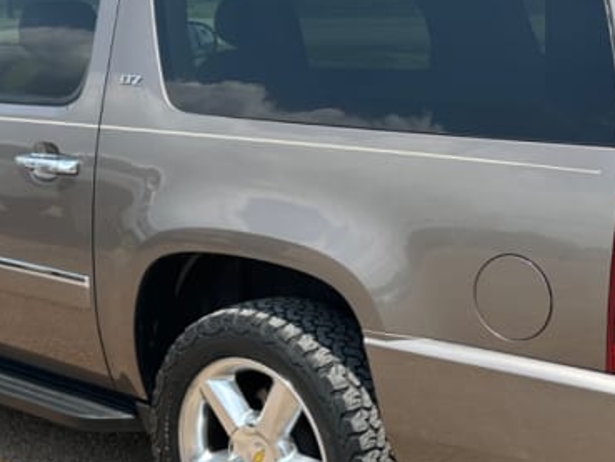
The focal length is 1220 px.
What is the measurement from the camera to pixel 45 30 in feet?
12.8

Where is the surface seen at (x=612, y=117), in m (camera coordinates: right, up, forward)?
(0.66, 0.25, 2.64)

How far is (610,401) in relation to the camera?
2629mm

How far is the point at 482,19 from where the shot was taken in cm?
288

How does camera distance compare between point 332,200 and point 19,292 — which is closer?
point 332,200

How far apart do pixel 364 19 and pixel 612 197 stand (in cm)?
88

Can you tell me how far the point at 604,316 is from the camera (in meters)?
2.61

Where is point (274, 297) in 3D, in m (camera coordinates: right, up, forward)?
(-0.09, -0.18, 3.40)

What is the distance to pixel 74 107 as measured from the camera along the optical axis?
3.71 m

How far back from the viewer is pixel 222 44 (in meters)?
3.46

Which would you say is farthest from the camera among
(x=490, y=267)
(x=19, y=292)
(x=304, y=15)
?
(x=19, y=292)

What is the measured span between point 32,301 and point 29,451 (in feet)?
2.74

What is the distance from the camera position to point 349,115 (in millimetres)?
3094

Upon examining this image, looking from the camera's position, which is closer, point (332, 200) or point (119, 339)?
point (332, 200)

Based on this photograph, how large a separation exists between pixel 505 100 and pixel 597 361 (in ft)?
2.06

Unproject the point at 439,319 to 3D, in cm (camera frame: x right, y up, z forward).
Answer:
(31, -21, 285)

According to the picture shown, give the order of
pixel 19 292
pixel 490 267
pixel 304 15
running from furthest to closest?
pixel 19 292 > pixel 304 15 > pixel 490 267

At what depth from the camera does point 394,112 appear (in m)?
3.00

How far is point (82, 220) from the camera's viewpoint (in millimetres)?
3639

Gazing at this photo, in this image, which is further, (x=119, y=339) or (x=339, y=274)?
(x=119, y=339)

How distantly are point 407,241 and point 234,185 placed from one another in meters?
0.59

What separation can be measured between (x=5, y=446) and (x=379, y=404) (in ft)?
6.60

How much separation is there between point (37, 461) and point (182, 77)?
5.40ft
